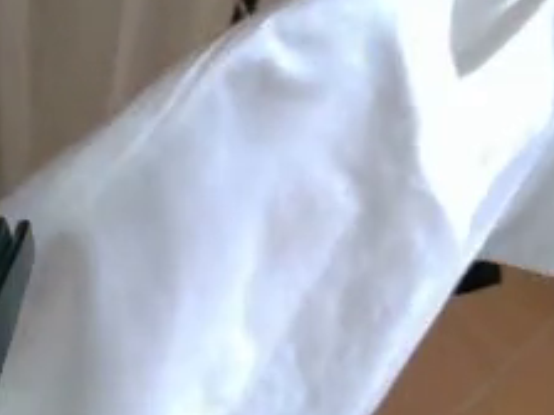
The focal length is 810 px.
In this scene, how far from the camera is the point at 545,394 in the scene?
1655mm

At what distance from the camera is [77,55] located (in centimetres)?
124.2

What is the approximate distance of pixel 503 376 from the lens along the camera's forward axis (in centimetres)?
165.9

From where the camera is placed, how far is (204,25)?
4.550ft

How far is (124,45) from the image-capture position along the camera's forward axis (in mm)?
1292

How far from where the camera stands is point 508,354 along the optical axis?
169.4 cm

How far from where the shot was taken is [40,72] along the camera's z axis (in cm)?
122.3

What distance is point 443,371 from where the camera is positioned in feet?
5.352

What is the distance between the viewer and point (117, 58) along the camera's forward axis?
1.293m
